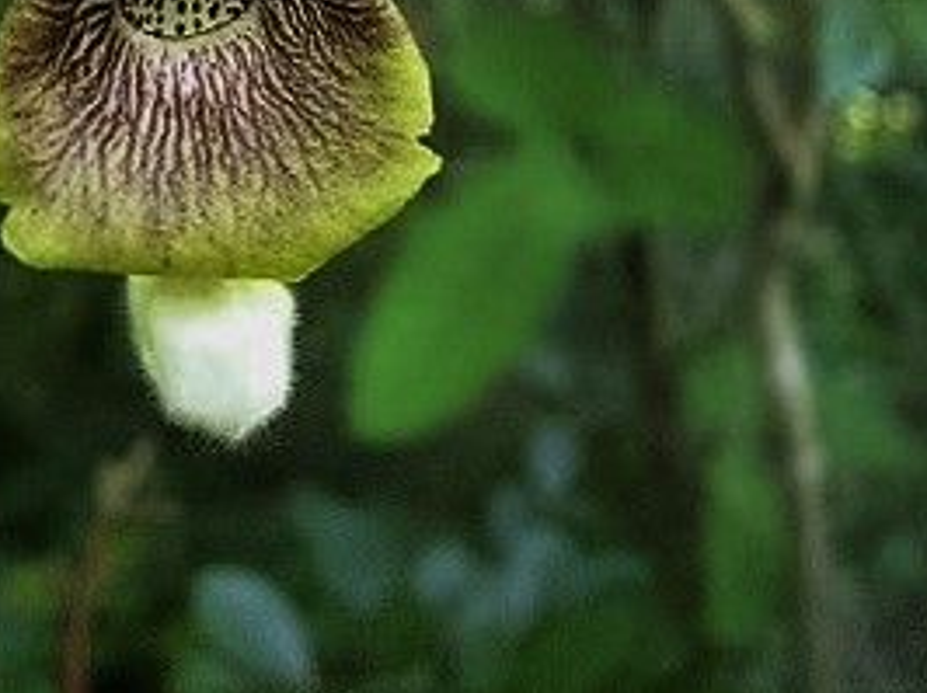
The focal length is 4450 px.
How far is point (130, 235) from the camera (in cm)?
28.9
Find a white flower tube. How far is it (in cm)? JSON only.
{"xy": [214, 349], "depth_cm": 29.6}
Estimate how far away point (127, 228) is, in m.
0.289
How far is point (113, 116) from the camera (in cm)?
29.3
